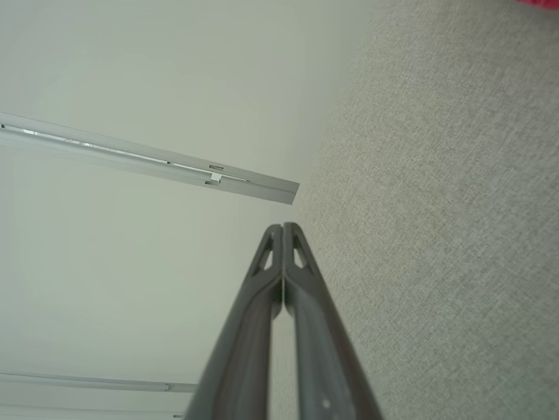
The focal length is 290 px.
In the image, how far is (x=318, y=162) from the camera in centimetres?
39.0

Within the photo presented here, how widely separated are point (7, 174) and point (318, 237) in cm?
79.2

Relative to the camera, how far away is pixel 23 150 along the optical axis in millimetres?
640

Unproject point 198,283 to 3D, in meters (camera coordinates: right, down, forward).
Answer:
(-0.266, 0.240, 0.934)

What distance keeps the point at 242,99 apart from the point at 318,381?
2.181 feet

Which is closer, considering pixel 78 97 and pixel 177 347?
pixel 78 97

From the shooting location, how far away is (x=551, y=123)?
0.13 meters

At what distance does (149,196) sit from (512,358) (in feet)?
2.54

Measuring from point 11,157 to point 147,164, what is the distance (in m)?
0.31

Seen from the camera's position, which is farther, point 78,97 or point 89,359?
point 89,359

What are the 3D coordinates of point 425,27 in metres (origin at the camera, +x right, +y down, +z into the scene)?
(0.114, -0.143, 0.222)

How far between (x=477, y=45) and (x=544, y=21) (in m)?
0.04

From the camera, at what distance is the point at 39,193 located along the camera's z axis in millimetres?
699

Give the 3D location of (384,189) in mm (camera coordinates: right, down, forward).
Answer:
(82, -16, 227)

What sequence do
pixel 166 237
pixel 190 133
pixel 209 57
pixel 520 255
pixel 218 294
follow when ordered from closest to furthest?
pixel 520 255 < pixel 209 57 < pixel 190 133 < pixel 166 237 < pixel 218 294

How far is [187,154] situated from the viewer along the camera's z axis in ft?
2.32

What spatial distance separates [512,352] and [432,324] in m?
0.04

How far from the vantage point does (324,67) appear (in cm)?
63.6

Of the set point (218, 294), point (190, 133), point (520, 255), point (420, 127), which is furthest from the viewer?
point (218, 294)

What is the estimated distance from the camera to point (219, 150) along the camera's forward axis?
710mm

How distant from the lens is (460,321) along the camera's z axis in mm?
149

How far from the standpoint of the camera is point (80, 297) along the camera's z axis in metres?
0.88

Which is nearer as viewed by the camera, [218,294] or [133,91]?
[133,91]
